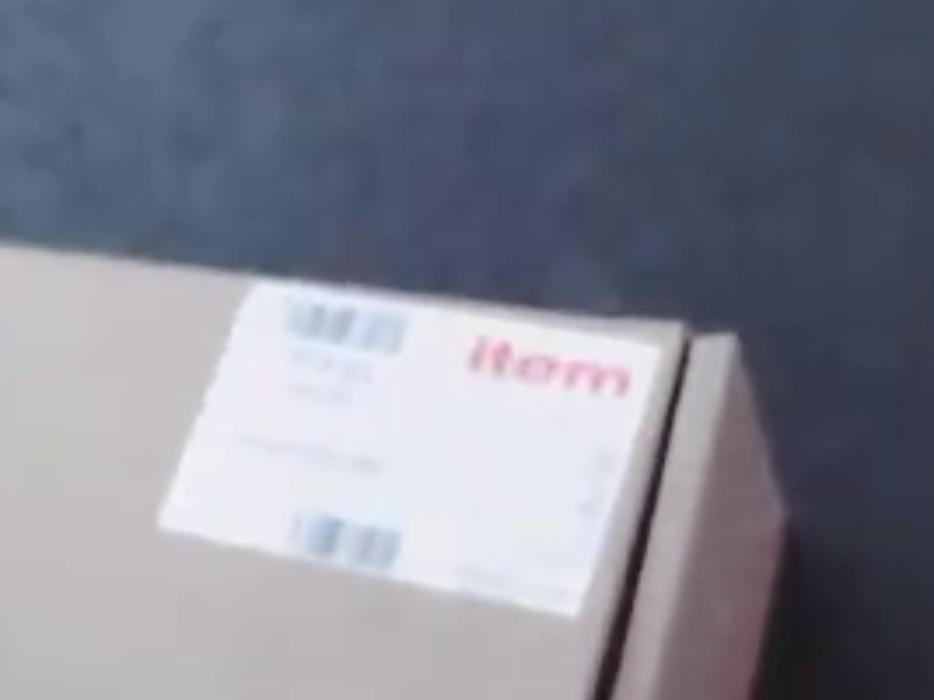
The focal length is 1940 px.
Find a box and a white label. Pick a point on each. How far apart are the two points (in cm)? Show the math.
Box: at (236, 694), depth ≈ 28.3 cm
White label: at (411, 435), depth ≈ 29.3 cm
Gap in the image plane ≈ 4.6 cm
Depth gap = 29.3 - 28.3 = 1.0 cm
Total distance = √(gap in the image plane² + depth gap²) = √(4.6² + 1.0²) = 4.7 cm
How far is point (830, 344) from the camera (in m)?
0.386
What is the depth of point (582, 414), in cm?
28.8
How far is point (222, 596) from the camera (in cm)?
29.0
